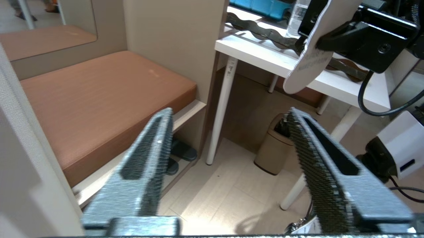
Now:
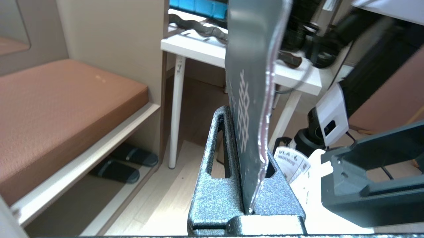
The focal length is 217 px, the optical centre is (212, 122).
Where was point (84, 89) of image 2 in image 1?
[139, 83]
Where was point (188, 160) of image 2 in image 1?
[225, 158]
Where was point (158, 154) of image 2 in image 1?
[197, 150]
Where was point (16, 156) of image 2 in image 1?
[81, 144]
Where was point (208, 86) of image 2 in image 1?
[253, 84]
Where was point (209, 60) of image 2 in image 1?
[263, 66]
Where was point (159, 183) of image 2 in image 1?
[195, 177]
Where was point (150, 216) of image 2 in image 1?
[185, 208]
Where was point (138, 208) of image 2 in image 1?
[175, 198]
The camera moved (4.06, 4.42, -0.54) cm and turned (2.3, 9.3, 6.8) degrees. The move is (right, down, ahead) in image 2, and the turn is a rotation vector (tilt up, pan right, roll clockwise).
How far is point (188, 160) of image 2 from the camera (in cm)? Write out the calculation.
Match in image 1: (225, 158)
Lens distortion: small
Corrected for the turn = (225, 158) rotated by (-2.3, -9.3, -6.8) degrees = (194, 167)
Disparity in y = 167 - 160 = 7 px, too small to triangulate
Depth ~ 129.9 cm
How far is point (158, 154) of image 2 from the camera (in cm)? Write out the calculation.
Match in image 1: (197, 150)
Lens distortion: small
Corrected for the turn = (197, 150) rotated by (-2.3, -9.3, -6.8) degrees = (165, 163)
Disparity in y = 163 - 154 = 9 px, too small to triangulate
Depth ~ 116.4 cm
